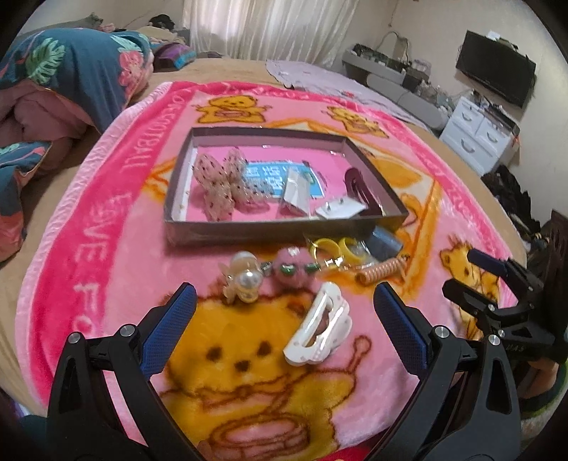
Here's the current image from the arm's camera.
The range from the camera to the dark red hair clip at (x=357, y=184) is 31.6 centimetres.
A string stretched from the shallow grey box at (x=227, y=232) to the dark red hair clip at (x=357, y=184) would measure 20.9 centimetres.
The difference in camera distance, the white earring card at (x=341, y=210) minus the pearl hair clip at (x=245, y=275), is 11.3 centimetres.
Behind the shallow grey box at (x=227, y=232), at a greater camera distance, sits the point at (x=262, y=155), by 15.0 centimetres.
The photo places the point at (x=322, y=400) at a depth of 13.8 centimetres.
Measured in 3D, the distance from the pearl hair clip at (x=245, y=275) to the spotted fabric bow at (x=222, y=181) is 13.8 centimetres.
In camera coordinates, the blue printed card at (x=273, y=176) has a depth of 31.8 centimetres.
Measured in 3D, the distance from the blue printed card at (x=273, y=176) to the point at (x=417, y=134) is 76.2 centimetres.
